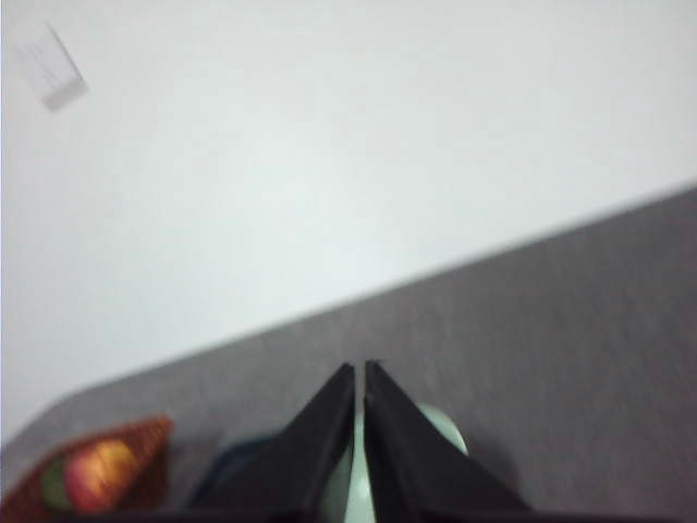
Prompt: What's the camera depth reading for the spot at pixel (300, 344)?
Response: I'd estimate 73.4 cm.

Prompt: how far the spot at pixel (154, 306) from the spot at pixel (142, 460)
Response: Best guess: 46.7 cm.

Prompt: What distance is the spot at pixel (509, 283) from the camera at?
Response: Maybe 62.8 cm.

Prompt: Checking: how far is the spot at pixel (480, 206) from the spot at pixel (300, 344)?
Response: The distance is about 33.8 cm.

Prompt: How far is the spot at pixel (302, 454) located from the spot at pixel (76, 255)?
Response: 95.9 cm

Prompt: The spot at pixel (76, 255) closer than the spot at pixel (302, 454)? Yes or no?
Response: no

